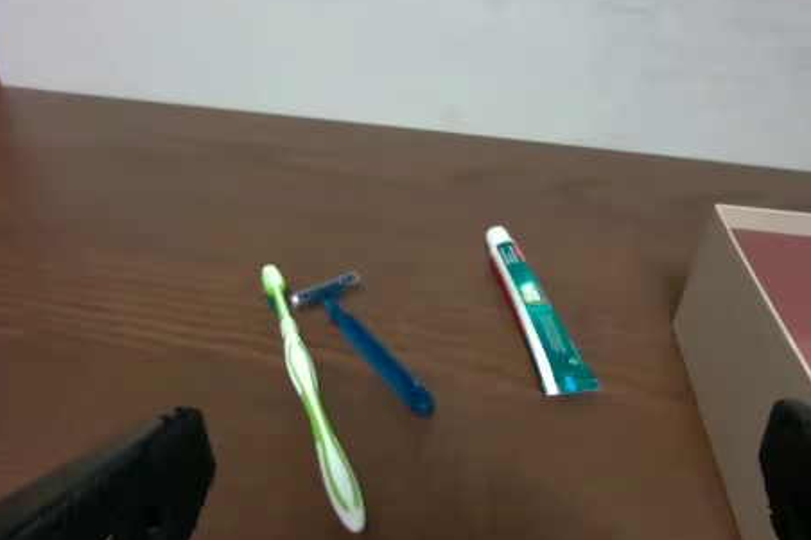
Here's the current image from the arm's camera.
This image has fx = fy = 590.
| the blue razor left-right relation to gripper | left |
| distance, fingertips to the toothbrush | 18.6cm |
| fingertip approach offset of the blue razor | 24.2cm |
